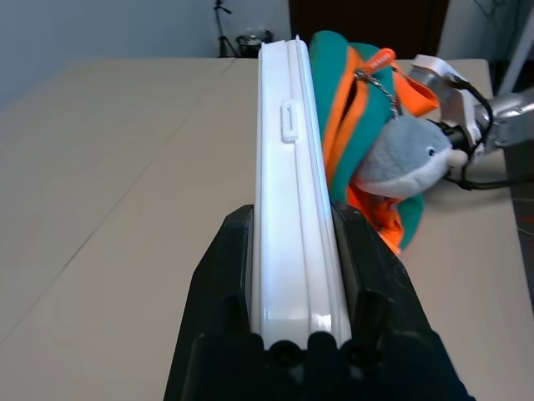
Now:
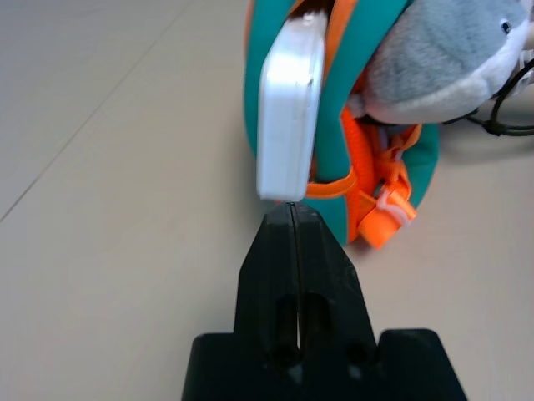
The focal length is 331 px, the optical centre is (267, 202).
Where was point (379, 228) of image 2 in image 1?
hidden
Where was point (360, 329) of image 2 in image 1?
on the gripper
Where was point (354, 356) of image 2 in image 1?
on the gripper
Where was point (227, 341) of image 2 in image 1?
on the gripper
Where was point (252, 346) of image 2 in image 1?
on the gripper
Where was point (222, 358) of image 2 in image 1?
on the gripper
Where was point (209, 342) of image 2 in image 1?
on the gripper
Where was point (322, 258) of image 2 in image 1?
on the gripper
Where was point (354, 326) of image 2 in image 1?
on the gripper
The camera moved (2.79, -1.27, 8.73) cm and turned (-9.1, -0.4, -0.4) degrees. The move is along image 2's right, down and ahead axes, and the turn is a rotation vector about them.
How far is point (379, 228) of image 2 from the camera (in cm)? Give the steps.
Match in image 1: hidden, so can't triangulate
Depth by eye ≈ 26.3 cm
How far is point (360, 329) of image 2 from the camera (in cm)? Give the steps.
Match in image 1: it moves with the camera, so can't triangulate
Depth by eye ≈ 7.2 cm
